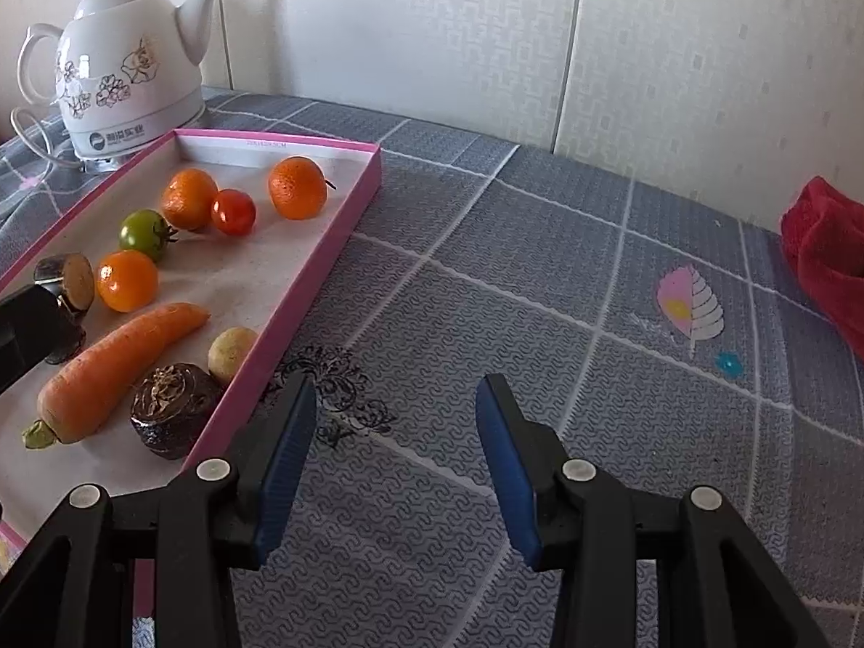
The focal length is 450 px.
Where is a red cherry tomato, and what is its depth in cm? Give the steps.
Position in the image: (232, 212)
Opposite edges: (227, 234), (240, 191)
Size in the image = √((240 − 227)² + (234 − 191)²) = 45 px
Physical size ≈ 2.7 cm
Distance from the camera = focal length × physical size ÷ size in the image = 450 × 2.7 ÷ 45 = 27.0 cm
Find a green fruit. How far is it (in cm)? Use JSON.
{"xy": [144, 232], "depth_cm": 23.3}
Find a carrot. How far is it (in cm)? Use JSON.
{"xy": [75, 402], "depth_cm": 14.7}
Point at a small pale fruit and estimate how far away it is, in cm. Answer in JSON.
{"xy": [229, 349], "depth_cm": 17.7}
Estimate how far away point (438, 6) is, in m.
0.34
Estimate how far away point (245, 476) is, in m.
0.07
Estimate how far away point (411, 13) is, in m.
0.35
